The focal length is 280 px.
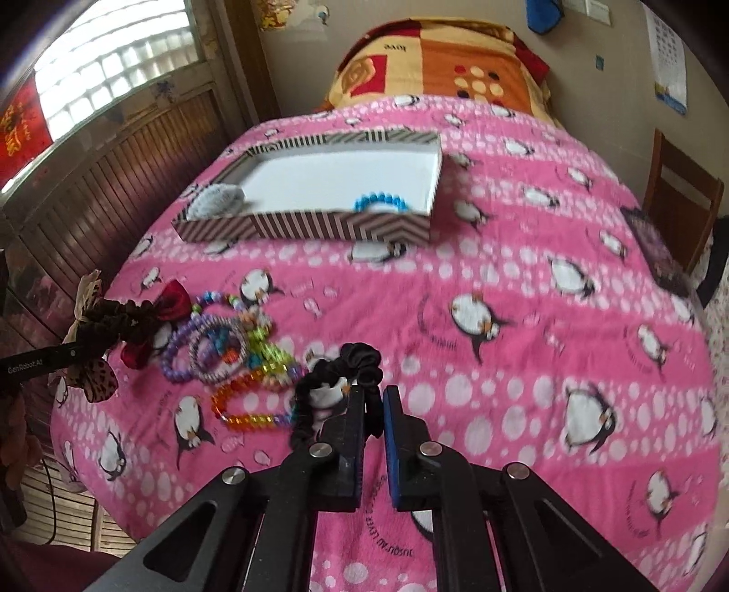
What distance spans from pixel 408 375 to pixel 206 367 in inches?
6.25

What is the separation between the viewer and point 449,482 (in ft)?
0.19

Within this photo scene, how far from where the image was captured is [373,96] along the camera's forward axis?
458 mm

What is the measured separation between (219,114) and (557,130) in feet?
2.77

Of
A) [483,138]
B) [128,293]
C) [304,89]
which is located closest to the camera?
[128,293]

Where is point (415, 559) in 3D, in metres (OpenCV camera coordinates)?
(0.027, 0.133, 0.114)

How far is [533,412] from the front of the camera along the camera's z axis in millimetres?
153

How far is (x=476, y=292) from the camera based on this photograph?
213 mm

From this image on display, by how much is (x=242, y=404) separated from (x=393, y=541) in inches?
5.40

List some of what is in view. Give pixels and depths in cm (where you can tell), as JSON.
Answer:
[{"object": "striped box", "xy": [310, 224], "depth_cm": 25.2}, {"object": "blue bead bracelet", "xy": [381, 203]}, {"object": "wooden chair", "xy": [682, 205]}, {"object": "black scrunchie", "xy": [346, 363], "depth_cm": 14.1}]

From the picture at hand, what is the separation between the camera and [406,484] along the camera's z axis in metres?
0.06

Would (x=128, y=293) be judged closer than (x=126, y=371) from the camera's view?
No

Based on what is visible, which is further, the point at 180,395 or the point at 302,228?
the point at 302,228

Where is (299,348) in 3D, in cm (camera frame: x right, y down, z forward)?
(-5.0, 1.9, 20.4)

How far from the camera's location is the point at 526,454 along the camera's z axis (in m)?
0.14

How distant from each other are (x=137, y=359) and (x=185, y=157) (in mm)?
591

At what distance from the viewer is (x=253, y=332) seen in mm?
210

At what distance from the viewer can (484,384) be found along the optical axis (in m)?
0.17
